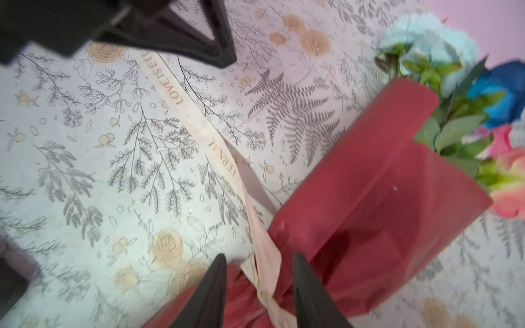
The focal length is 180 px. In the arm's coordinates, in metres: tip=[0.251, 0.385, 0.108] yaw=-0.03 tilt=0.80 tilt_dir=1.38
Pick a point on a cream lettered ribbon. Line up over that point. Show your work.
Cream lettered ribbon: at (263, 275)
Going straight down, the gripper lands at: (241, 244)
Offset right in the image ≈ 0.010 m
Offset up in the image ≈ -0.014 m
Image right, in the arm's axes = (cos(yaw), sin(yaw)) = (cos(-0.03), sin(-0.03)) = (1.000, -0.030)
Image up, in the arm's axes = (-sin(yaw), cos(yaw)) = (0.030, 1.000)
Move = offset right × image right + offset up × image up = 0.010 × (1.000, -0.030) + (-0.014) × (0.030, 1.000) = (0.010, -0.014) m
Target = tip + move = (0.251, 0.385) + (0.010, -0.014) = (0.261, 0.371) m
Distance to move = √(0.010² + (-0.014)²) = 0.017 m
Already lined up (within 0.02 m)? 0.017 < 0.02, so yes
